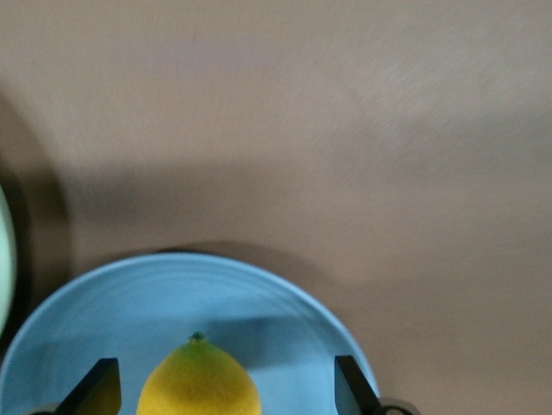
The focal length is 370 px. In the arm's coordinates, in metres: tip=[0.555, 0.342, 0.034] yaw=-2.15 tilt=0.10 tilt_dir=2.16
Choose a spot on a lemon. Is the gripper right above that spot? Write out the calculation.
Lemon: pixel (198, 402)
Going straight down, the gripper lands at: (233, 328)
Offset right in the image ~ -0.011 m
Offset up in the image ~ -0.009 m
Image right, in the arm's axes = (cos(yaw), sin(yaw)) = (cos(-2.15), sin(-2.15)) = (-0.547, -0.837)
Image up, in the arm's axes = (-sin(yaw), cos(yaw)) = (0.837, -0.547)
Move = offset right * image right + offset up * image up = -0.011 * (-0.547, -0.837) + (-0.009) * (0.837, -0.547) = (-0.002, 0.014) m
New position = tip + move = (0.555, 0.342) + (-0.002, 0.014) = (0.553, 0.356) m
Length of the move = sqrt((-0.002)**2 + 0.014**2) = 0.014 m
Lined up (within 0.02 m)? 0.014 < 0.02, so yes
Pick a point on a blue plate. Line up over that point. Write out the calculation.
Blue plate: pixel (137, 302)
Going straight down, the gripper lands at: (233, 328)
Offset right in the image ~ -0.050 m
Offset up in the image ~ 0.015 m
Image right, in the arm's axes = (cos(yaw), sin(yaw)) = (cos(-2.15), sin(-2.15)) = (-0.547, -0.837)
Image up, in the arm's axes = (-sin(yaw), cos(yaw)) = (0.837, -0.547)
Move = offset right * image right + offset up * image up = -0.050 * (-0.547, -0.837) + 0.015 * (0.837, -0.547) = (0.040, 0.034) m
New position = tip + move = (0.555, 0.342) + (0.040, 0.034) = (0.595, 0.376) m
Length of the move = sqrt(0.040**2 + 0.034**2) = 0.052 m
Lined up to begin with (within 0.02 m)? 0.052 >= 0.02, so no
